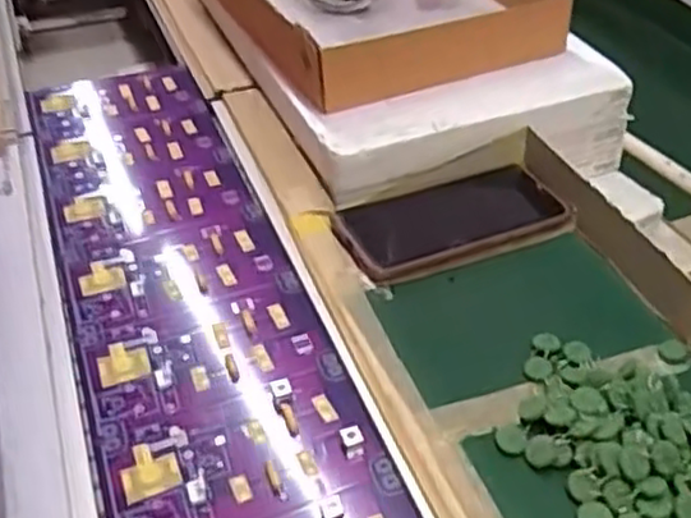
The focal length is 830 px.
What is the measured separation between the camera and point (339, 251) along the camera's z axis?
0.583 metres

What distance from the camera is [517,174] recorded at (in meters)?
0.648

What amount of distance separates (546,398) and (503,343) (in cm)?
12.4

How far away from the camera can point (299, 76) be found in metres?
0.735

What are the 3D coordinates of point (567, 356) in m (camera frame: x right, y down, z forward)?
(0.136, 0.059, 0.501)

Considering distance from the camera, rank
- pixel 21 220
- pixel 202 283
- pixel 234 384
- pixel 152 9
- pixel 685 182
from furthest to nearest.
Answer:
1. pixel 152 9
2. pixel 685 182
3. pixel 21 220
4. pixel 202 283
5. pixel 234 384

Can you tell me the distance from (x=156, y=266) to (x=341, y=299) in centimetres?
13.8

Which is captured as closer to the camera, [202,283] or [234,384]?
[234,384]

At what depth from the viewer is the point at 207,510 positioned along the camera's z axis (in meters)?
0.444

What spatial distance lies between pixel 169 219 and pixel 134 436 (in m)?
0.211

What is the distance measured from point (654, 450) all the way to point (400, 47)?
1.258 ft

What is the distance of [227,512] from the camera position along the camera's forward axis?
1.453ft

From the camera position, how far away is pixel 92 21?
114.8 centimetres

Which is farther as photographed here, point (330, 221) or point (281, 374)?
point (330, 221)

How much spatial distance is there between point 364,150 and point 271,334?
6.58 inches

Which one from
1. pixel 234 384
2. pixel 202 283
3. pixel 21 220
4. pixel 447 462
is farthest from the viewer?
pixel 21 220

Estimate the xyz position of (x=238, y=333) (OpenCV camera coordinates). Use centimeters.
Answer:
(-6.6, 4.6, 54.2)

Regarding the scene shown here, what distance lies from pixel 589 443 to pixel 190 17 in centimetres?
75.8

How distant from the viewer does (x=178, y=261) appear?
1.970 ft

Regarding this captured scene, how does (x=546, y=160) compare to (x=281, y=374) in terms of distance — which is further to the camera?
(x=546, y=160)

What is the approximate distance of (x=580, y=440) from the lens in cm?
43.7

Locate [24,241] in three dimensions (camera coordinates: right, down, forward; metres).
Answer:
(-0.230, -0.015, 0.631)

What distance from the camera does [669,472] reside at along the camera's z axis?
1.376 feet
